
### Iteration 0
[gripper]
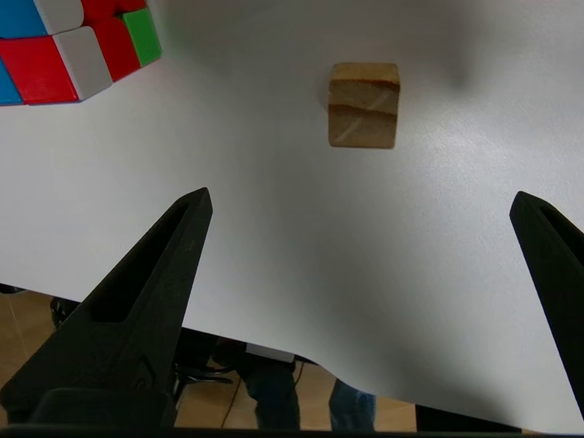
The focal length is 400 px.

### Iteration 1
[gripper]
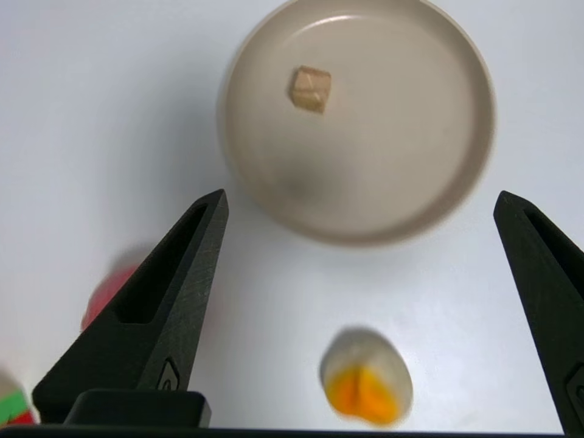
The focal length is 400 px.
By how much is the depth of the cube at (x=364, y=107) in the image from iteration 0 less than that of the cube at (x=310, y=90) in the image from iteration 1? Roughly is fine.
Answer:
0.19 metres
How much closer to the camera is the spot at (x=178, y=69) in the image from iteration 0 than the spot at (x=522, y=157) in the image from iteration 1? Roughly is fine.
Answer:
0.16 metres
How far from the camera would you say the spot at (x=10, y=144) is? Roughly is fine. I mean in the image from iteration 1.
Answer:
0.36 metres
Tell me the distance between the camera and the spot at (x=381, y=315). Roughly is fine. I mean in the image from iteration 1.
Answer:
0.32 metres
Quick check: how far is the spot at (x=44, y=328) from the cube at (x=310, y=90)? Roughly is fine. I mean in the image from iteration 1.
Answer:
0.29 metres
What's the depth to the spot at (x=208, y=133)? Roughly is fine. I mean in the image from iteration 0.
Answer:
0.18 metres
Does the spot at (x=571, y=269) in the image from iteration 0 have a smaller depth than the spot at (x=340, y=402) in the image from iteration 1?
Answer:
Yes
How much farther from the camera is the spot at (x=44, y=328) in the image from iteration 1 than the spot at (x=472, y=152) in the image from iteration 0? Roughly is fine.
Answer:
0.17 metres
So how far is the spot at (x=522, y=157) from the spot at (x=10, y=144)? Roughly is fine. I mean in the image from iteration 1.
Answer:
0.44 metres
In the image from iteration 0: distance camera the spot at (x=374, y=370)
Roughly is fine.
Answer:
0.26 metres
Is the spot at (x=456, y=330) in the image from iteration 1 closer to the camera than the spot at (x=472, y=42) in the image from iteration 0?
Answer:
No
